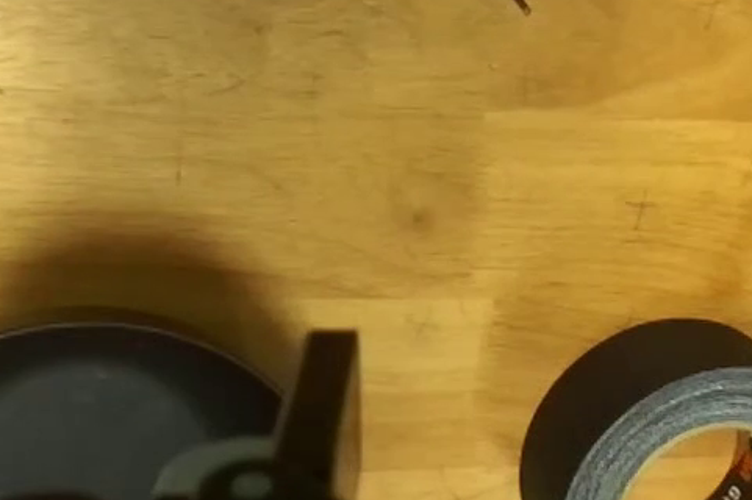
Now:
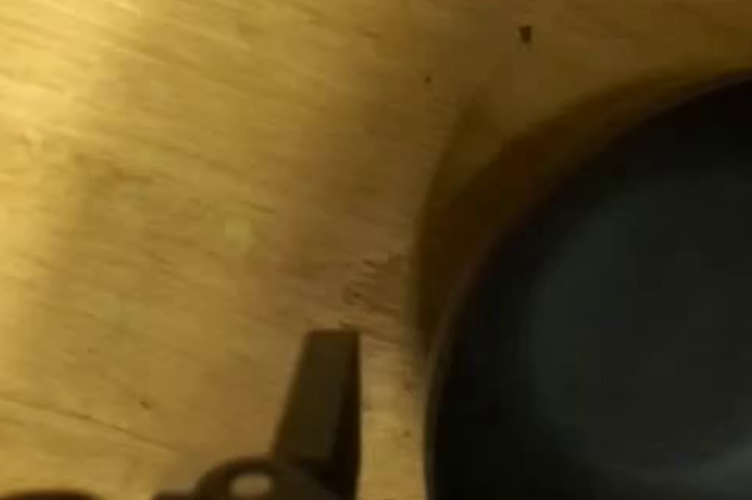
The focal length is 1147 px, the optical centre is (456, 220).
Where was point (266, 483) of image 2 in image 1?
on the gripper
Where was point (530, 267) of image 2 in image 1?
out of view
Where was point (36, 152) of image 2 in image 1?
out of view
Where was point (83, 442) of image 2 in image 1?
out of view
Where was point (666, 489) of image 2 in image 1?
out of view
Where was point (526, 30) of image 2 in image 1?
out of view
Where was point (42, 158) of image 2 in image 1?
out of view
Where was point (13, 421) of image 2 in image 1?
out of view
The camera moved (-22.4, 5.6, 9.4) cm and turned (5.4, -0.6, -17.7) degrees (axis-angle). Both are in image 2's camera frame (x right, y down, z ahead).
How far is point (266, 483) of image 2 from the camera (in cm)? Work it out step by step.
In image 1: it moves with the camera, so can't triangulate
Depth by eye: about 11.5 cm
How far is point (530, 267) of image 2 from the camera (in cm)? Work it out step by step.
In image 1: out of view, so can't triangulate
Depth by eye: about 30.0 cm
